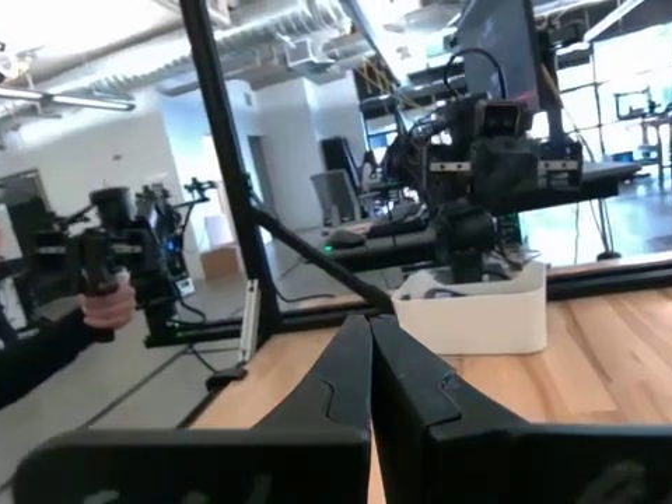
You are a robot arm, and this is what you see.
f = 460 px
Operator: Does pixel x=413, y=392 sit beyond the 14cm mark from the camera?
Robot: No
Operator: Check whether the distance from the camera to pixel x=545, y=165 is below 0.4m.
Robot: No
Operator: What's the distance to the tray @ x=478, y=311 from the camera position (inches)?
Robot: 22.2
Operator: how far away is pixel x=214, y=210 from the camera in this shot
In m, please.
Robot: 5.256
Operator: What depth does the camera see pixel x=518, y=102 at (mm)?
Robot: 548
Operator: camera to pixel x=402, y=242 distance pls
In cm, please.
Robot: 108.5
